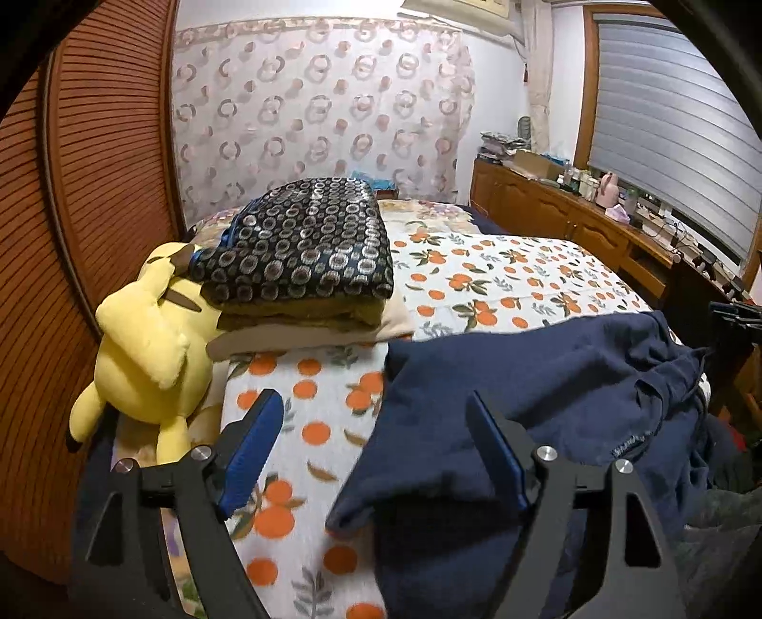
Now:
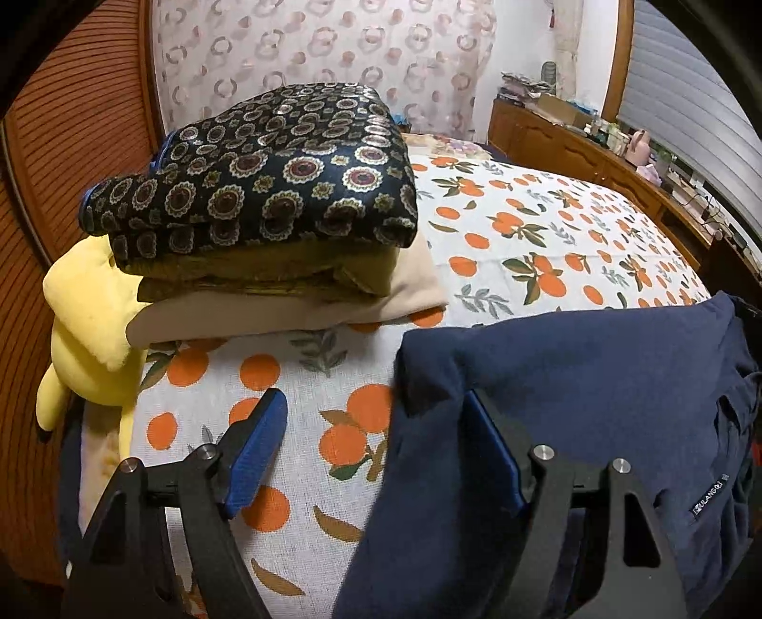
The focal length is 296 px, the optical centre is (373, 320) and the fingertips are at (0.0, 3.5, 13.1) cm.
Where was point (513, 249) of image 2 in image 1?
[461, 298]
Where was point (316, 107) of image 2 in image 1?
[334, 211]
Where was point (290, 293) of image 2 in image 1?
[325, 325]
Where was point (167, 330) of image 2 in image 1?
[245, 345]
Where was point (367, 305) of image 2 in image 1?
[368, 332]
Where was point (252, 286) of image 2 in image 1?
[304, 321]
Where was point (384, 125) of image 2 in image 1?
[376, 228]
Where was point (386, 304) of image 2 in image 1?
[379, 332]
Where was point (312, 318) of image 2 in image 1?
[338, 338]
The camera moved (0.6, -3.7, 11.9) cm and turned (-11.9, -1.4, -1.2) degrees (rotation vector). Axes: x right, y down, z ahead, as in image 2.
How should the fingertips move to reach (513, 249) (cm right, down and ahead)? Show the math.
Match in image 1: (461, 298)
Lens distortion: too large to triangulate
Estimated depth ≈ 20.4 cm
Right of the camera ≈ 10.7 cm
Down from the camera ≈ -5.4 cm
Offset = (right, down, depth) - fingertips = (10.7, -5.4, 20.4) - (0.0, 3.5, 13.1) = (10.7, -8.9, 7.3) cm
Is that point where the fingertips would close? no
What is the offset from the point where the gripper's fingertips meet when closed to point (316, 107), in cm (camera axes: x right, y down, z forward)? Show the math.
Match in image 1: (334, 211)
Lens distortion: too large to triangulate
Estimated depth ≈ 16.4 cm
Right of the camera ≈ -4.0 cm
Down from the camera ≈ -14.8 cm
Offset = (right, down, depth) - fingertips = (-4.0, -14.8, 16.4) - (0.0, 3.5, 13.1) = (-4.0, -18.3, 3.3) cm
Is that point where the fingertips would close? no
